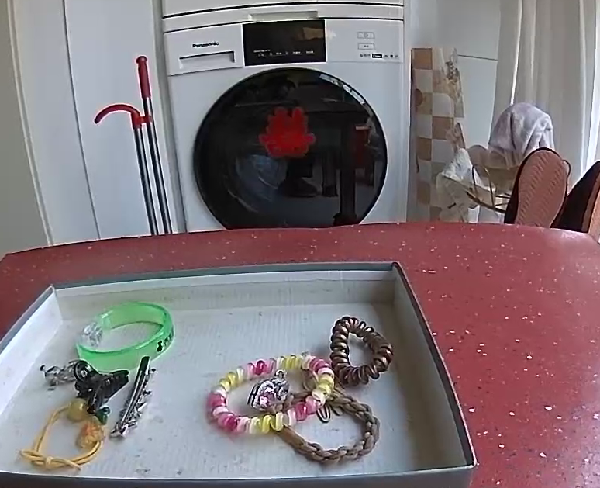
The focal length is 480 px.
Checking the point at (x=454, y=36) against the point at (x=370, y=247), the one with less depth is the point at (x=370, y=247).
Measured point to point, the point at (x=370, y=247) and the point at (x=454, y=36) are one hundred eight centimetres apart.
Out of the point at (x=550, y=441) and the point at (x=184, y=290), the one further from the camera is the point at (x=184, y=290).
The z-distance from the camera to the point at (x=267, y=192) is one hundred twenty-seven centimetres.
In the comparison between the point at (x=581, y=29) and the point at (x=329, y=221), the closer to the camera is the point at (x=581, y=29).
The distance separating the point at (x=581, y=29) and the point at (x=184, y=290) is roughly one hundred three centimetres.
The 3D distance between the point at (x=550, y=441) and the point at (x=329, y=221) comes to one hundred nine centimetres.
